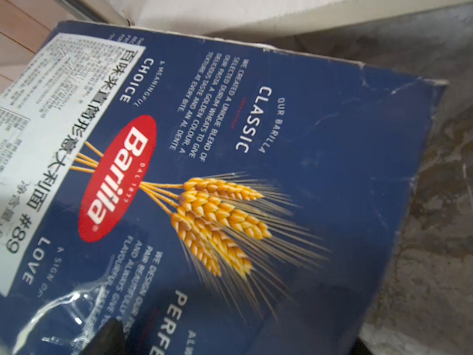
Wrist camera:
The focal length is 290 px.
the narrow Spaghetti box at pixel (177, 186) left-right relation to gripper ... left
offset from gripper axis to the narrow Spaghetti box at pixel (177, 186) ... 0.013 meters left, 0.033 meters up
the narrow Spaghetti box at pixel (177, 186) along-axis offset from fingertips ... 0.032 meters
